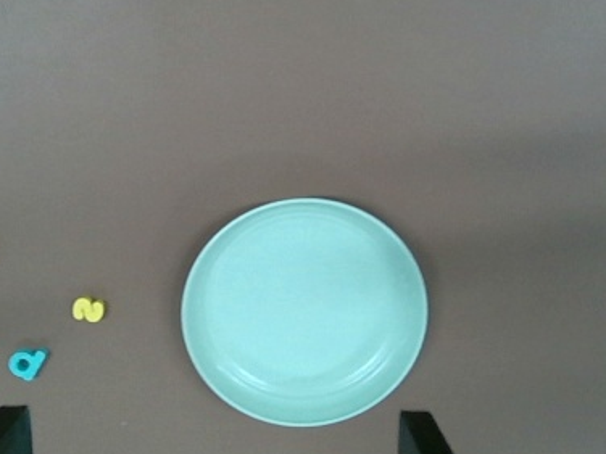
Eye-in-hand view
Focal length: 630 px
(1) What's the depth of the green plate at (x=305, y=311) in this frame?
Solution: 530 mm
(2) Estimate depth: point (x=141, y=47).
Solution: 468 mm
(3) Range to point (x=276, y=240)?
Solution: 510 mm
(4) Using depth, how far is point (x=81, y=274) from the green plate at (x=305, y=311)?
Solution: 190 mm
(5) What depth would a depth sensor at the camera report for point (x=403, y=105)?
Solution: 492 mm
(6) how far away is point (x=81, y=274) from the camera in this shot
Solution: 514 mm
(7) I'm wondering how far point (x=403, y=105) is from point (x=452, y=152).
Solution: 55 mm
(8) please estimate depth for point (x=452, y=152)
Solution: 504 mm
